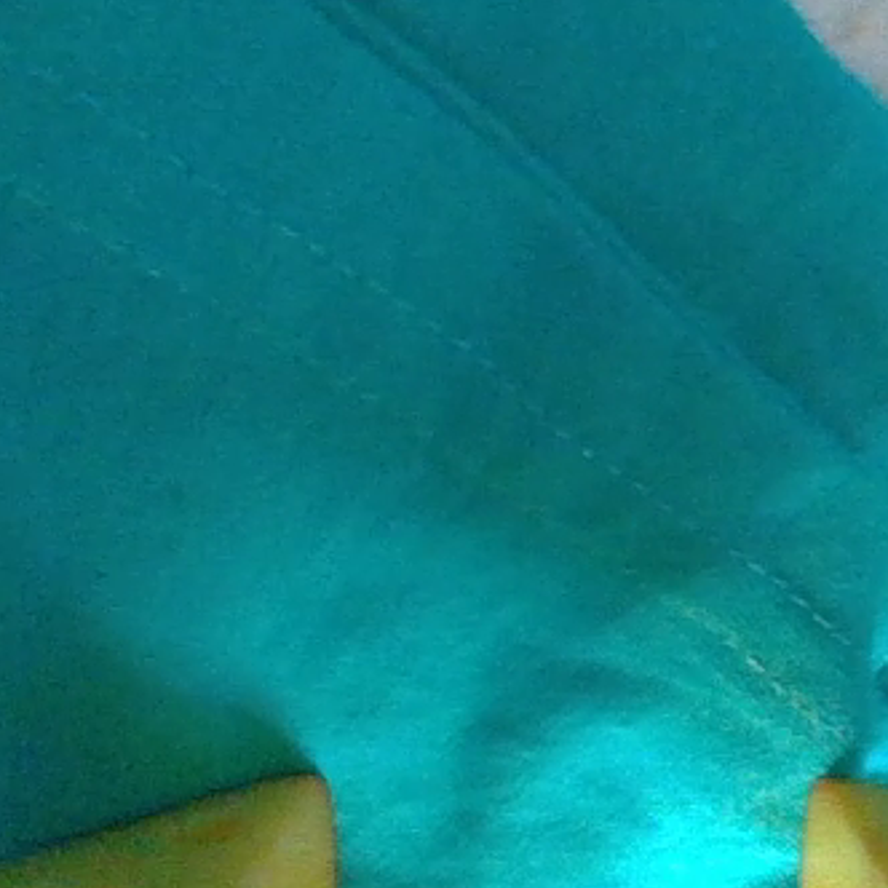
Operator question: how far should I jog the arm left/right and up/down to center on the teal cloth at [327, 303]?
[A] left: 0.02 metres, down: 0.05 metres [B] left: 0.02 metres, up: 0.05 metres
B
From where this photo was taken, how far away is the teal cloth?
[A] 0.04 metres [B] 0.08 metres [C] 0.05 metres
B
